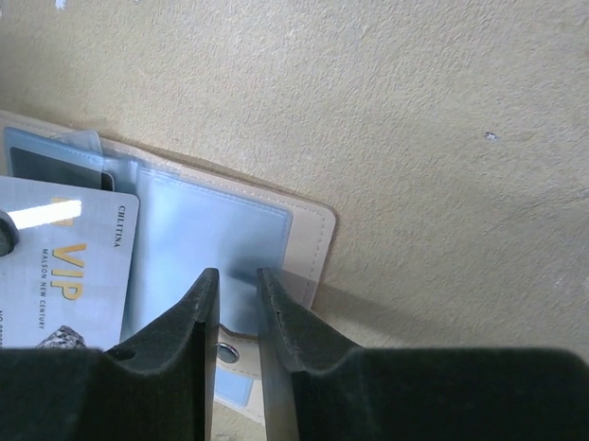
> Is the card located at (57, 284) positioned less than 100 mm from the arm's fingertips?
Yes
